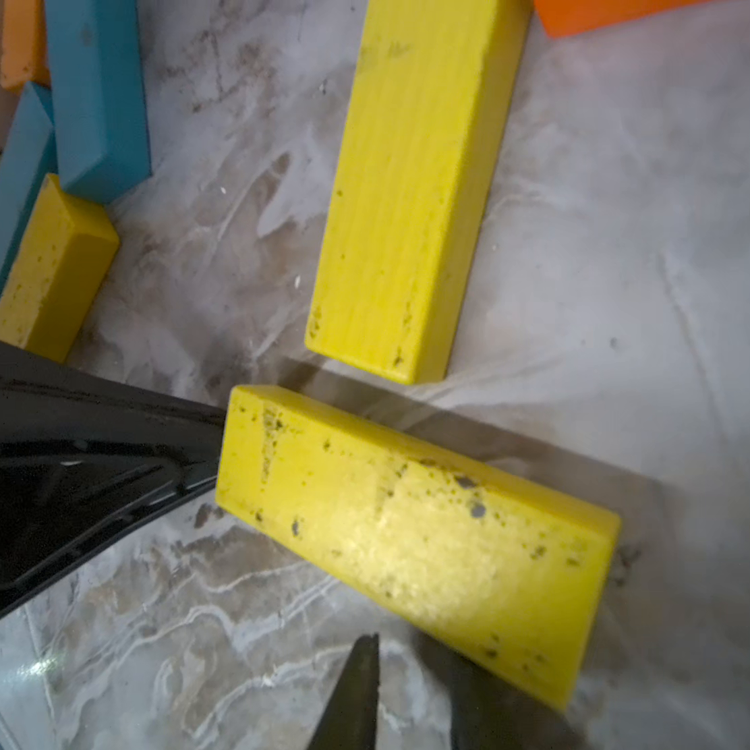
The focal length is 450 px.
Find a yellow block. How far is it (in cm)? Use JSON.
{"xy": [72, 240], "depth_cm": 14.9}
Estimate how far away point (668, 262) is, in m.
0.08
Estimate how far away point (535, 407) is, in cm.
8.7
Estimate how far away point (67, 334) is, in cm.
17.2
